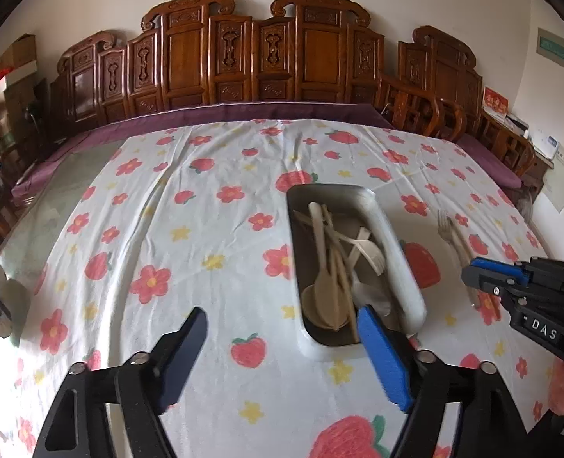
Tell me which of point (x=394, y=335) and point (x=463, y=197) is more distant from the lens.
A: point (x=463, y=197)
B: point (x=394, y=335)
A
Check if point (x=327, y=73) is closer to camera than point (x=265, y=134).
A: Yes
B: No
B
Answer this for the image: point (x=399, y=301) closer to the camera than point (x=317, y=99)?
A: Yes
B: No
A
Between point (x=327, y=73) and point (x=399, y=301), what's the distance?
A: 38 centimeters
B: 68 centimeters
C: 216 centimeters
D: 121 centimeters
D
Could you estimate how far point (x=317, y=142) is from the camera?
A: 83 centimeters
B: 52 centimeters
B
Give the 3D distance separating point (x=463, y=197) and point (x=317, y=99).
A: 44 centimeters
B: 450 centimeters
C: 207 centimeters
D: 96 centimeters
D
